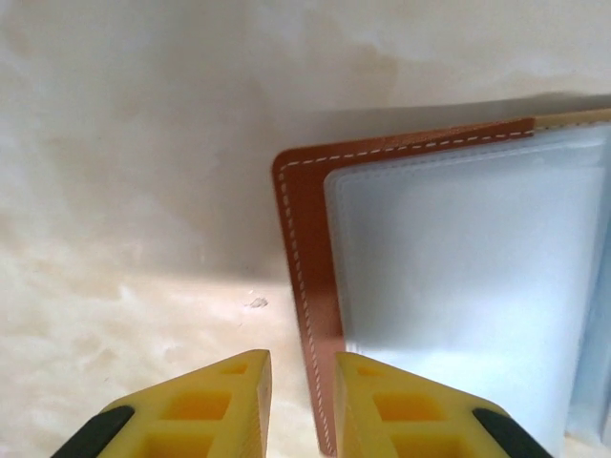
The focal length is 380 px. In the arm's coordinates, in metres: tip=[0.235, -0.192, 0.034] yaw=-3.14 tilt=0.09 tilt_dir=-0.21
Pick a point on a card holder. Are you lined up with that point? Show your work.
Card holder: pixel (446, 257)
Where the gripper would land: (308, 318)
Error right in the image: about 0.037 m
Error up in the image: about 0.023 m
Image right, in the arm's axes = (cos(yaw), sin(yaw)) = (cos(-3.14), sin(-3.14)) = (-1.000, -0.002)
Image up, in the arm's axes = (-sin(yaw), cos(yaw)) = (0.002, -1.000)
Move = error right * image right + error up * image up = 0.037 * (-1.000, -0.002) + 0.023 * (0.002, -1.000) = (-0.037, -0.023) m
Target = tip + move = (0.235, -0.192) + (-0.037, -0.023) = (0.198, -0.215) m
Distance to move = sqrt((-0.037)^2 + (-0.023)^2) = 0.044 m
Lined up (within 0.02 m)? 0.044 >= 0.02, so no
